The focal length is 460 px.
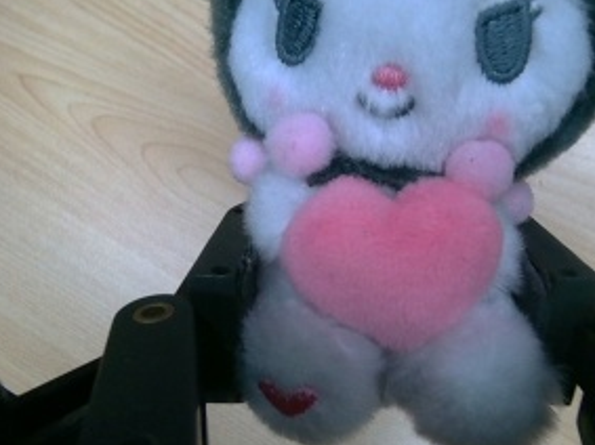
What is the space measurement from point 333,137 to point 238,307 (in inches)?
1.24

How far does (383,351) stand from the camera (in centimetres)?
6.7

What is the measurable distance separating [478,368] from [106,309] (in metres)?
0.209

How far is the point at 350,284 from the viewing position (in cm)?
6.4

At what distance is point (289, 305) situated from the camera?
0.071 metres

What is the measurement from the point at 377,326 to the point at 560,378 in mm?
35

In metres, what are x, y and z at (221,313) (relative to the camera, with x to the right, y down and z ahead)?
(-0.012, 0.015, 0.076)

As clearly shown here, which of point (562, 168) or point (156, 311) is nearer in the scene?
point (156, 311)

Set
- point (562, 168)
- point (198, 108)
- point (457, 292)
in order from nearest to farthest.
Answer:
1. point (457, 292)
2. point (562, 168)
3. point (198, 108)

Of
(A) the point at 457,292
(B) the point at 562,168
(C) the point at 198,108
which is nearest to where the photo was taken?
(A) the point at 457,292

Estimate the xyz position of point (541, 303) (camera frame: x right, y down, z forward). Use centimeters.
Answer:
(3.9, 1.3, 7.0)

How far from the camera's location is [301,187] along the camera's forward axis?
73 mm

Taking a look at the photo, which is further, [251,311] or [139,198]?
[139,198]

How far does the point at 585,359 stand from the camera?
0.068 metres

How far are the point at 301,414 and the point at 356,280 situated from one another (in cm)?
2.3

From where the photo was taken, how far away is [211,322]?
3.01 inches

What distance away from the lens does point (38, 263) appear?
0.239 metres

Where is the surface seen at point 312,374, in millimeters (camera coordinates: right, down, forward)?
(2, 22, 67)

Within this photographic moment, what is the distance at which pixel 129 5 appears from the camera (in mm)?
233

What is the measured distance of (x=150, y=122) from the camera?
230 millimetres

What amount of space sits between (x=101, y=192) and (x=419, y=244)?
0.676ft

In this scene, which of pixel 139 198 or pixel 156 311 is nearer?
pixel 156 311

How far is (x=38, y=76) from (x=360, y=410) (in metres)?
0.245
